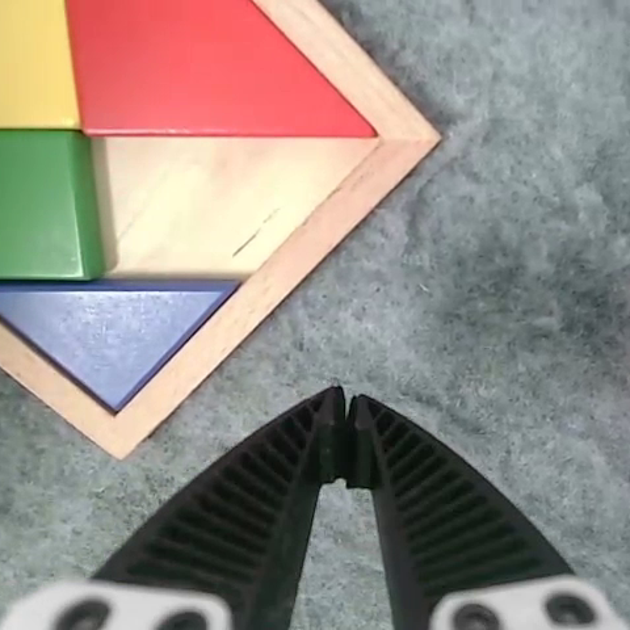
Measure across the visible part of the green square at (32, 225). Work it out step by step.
Real size ≈ 3.5 cm
Opposite edges: (32, 130), (32, 278)
Size in pixels = 278 - 130 = 148 px
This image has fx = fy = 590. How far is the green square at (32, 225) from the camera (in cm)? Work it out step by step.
Depth = focal length × real size / size in pixels = 590 × 3.5 / 148 = 14.0 cm
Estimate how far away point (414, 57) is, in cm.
14.2
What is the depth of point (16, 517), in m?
0.176
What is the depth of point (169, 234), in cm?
15.2
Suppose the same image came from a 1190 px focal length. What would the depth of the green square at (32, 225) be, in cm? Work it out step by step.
Depth = focal length × real size / size in pixels = 1190 × 3.5 / 148 = 28.1 cm
